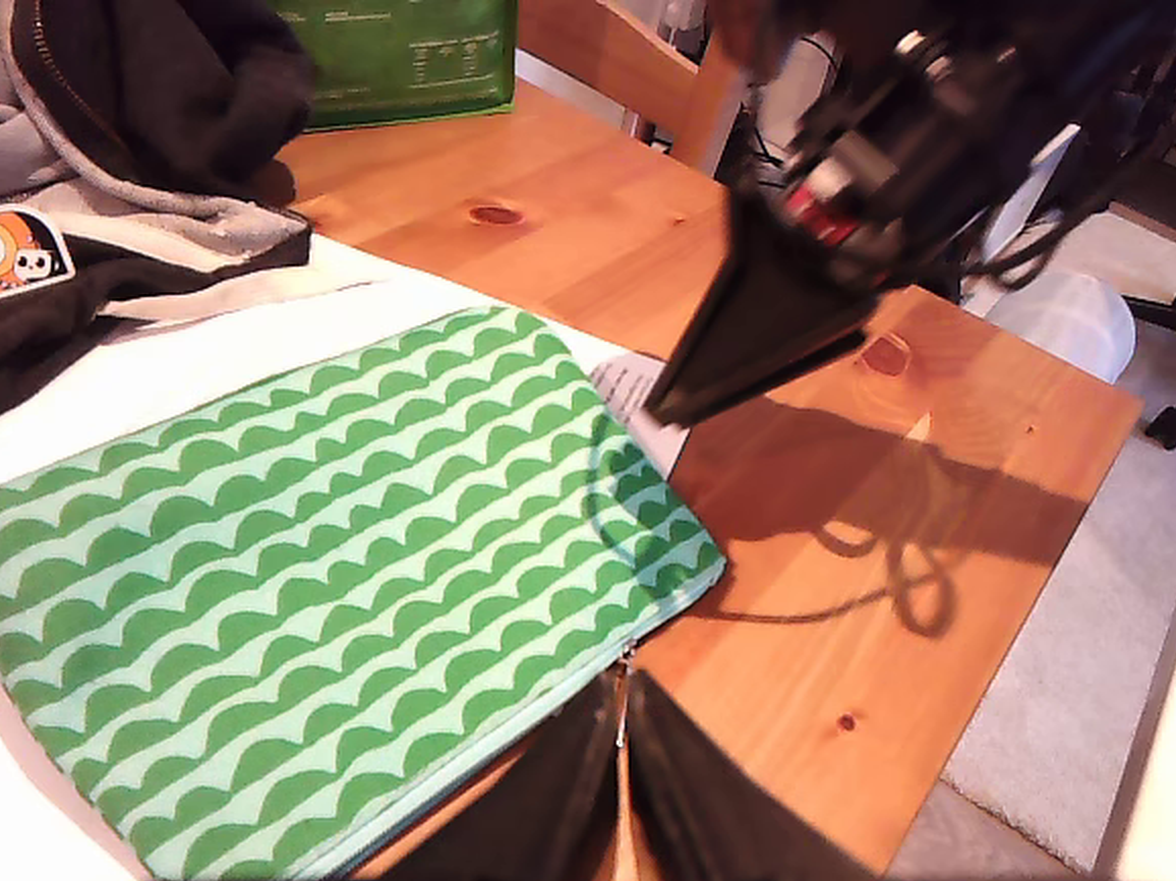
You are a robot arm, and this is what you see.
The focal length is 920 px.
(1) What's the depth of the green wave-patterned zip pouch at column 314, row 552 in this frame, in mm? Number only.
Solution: 295
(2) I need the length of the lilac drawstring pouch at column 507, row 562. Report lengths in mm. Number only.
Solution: not found
